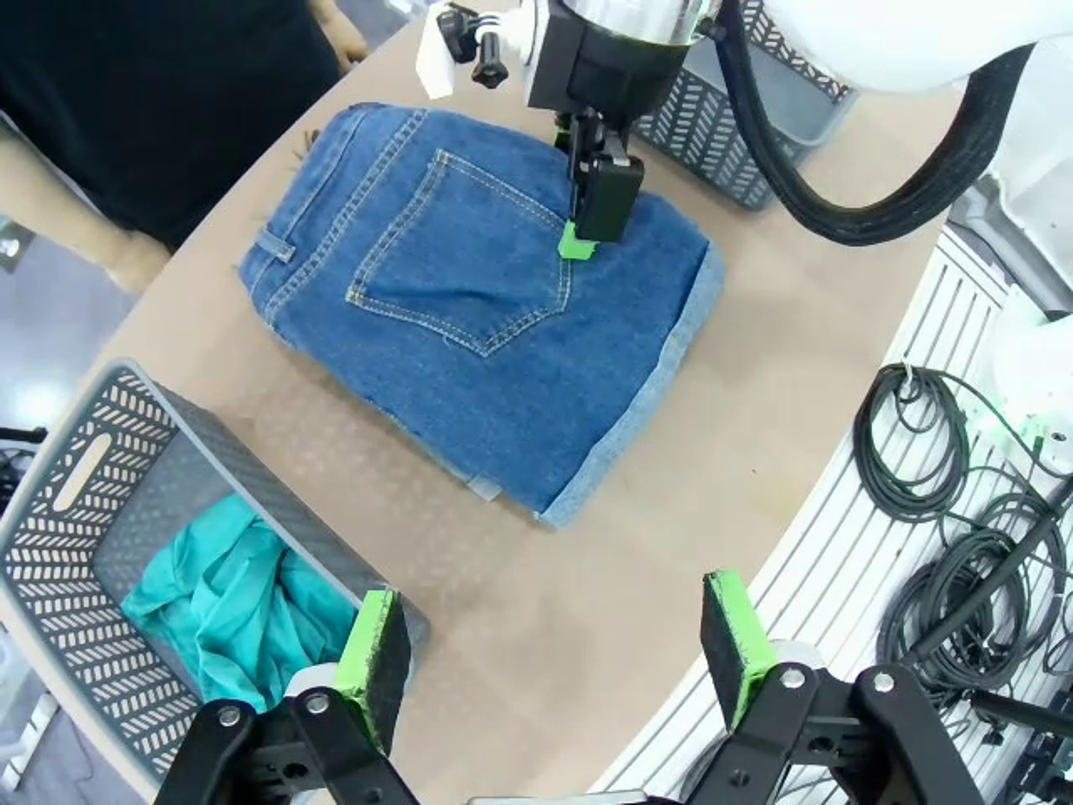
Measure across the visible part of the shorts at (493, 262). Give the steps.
True size ~ 21.5 cm
Opposite edges: (394, 422), (561, 154)
Size in the image = sqrt((561 - 394)**2 + (422 - 154)**2) = 316 px
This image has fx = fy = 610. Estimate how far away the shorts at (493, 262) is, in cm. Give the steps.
Depth = focal length * true size / size in the image = 610 * 21.5 / 316 = 41.5 cm
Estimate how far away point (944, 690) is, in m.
0.523
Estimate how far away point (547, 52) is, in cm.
28.8
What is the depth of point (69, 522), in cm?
39.3
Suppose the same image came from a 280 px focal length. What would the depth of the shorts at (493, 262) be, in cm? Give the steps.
Depth = focal length * true size / size in the image = 280 * 21.5 / 316 = 19.1 cm
